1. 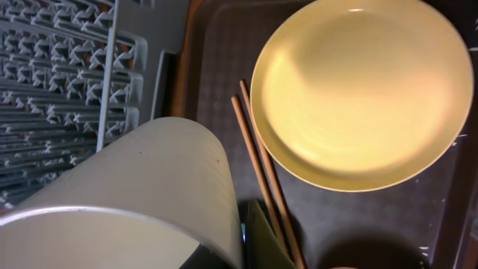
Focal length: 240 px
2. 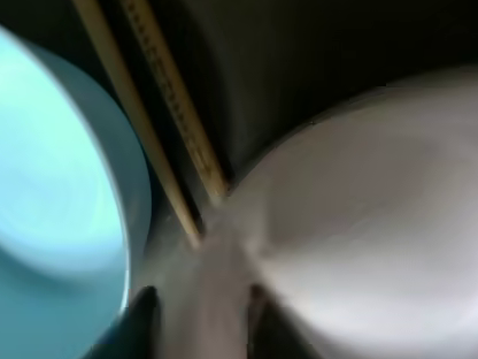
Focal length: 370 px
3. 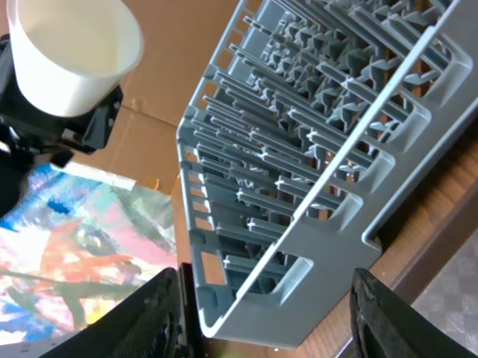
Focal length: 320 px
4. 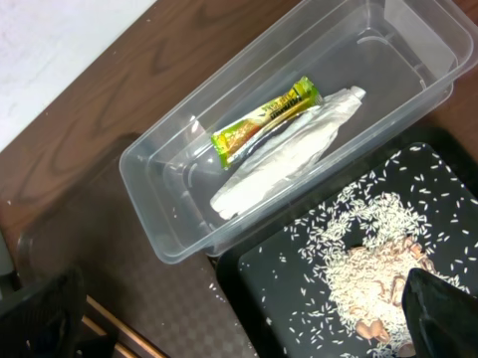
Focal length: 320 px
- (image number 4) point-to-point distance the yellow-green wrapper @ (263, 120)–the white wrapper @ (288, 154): 5 cm.
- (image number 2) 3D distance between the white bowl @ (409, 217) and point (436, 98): 3 cm.
